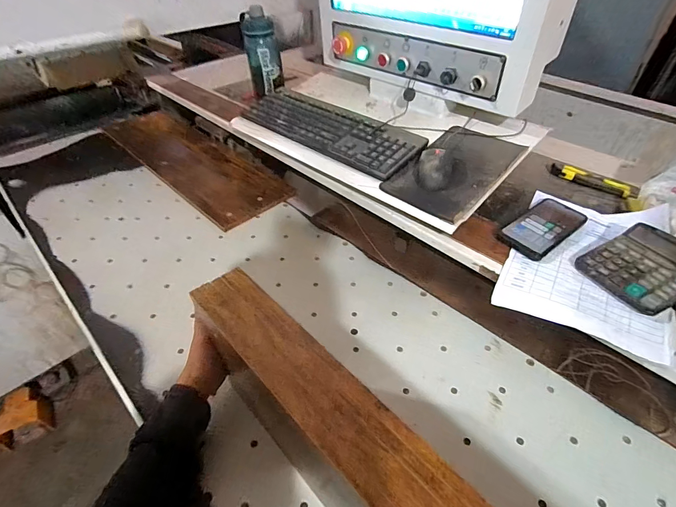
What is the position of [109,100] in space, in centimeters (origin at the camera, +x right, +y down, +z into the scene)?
(-93.3, -62.5, 149.5)

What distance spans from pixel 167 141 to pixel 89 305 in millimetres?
644

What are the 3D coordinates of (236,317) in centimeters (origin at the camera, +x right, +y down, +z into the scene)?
(-10.3, 6.5, 37.1)

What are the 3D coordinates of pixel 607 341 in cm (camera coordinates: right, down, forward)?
(33.5, 10.9, 45.4)

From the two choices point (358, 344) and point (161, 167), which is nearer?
point (358, 344)

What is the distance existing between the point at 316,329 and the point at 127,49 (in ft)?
4.483

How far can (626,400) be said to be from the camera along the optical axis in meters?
1.385

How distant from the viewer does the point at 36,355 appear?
132.0 cm

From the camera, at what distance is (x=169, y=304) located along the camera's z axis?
656mm

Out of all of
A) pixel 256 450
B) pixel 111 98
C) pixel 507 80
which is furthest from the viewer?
pixel 111 98

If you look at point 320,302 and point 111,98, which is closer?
point 320,302

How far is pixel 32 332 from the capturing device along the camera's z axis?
1.274 meters

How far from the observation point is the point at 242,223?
82.4cm

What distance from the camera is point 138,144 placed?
3.647ft

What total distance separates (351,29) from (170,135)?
663 mm

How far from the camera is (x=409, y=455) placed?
0.897 ft

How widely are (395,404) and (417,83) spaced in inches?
23.89

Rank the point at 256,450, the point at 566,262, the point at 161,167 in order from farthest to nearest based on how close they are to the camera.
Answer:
the point at 161,167 > the point at 566,262 > the point at 256,450

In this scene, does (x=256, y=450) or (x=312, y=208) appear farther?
(x=312, y=208)

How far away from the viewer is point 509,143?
67.4cm

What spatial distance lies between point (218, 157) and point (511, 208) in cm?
76.8

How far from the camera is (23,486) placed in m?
1.273

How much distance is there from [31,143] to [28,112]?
0.324 meters
